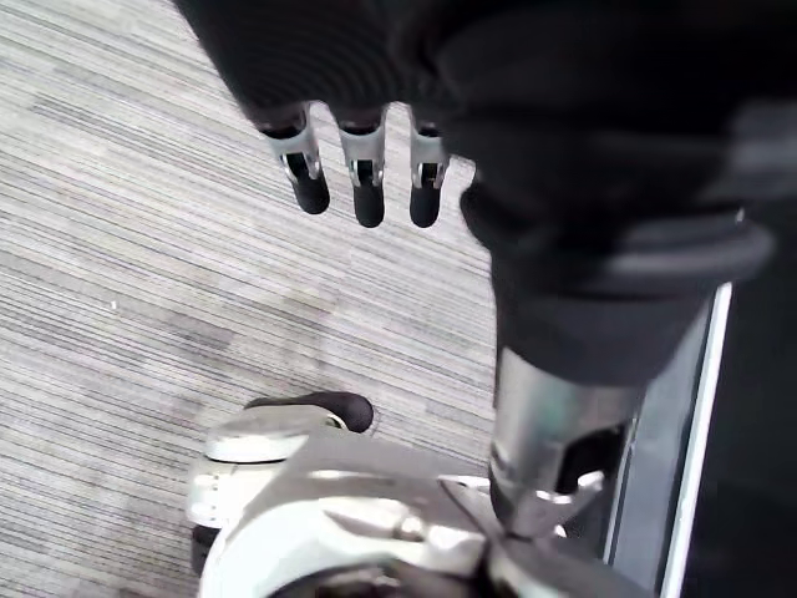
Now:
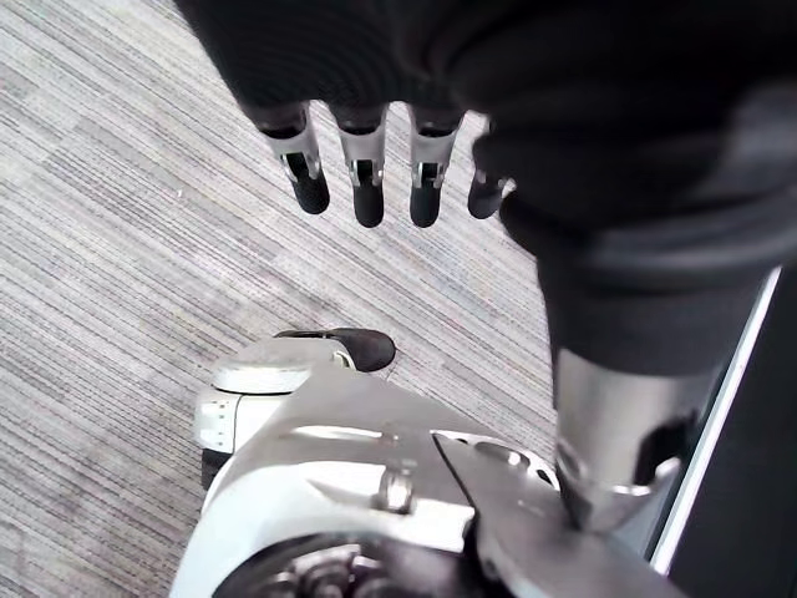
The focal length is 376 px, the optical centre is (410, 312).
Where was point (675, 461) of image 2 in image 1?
on the gripper
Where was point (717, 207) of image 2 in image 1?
on the gripper
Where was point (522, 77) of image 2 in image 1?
on the gripper
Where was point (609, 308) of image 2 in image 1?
on the gripper
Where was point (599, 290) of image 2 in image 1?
on the gripper
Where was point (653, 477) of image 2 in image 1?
on the gripper
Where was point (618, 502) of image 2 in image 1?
on the gripper
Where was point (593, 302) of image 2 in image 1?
on the gripper
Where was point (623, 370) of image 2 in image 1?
on the gripper
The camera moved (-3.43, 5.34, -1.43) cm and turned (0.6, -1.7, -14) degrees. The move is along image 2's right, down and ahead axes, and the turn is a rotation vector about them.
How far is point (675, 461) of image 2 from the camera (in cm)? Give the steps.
In image 1: it moves with the camera, so can't triangulate
Estimated depth ≈ 6.6 cm
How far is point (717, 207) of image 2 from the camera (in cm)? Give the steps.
In image 1: it moves with the camera, so can't triangulate
Estimated depth ≈ 4.5 cm
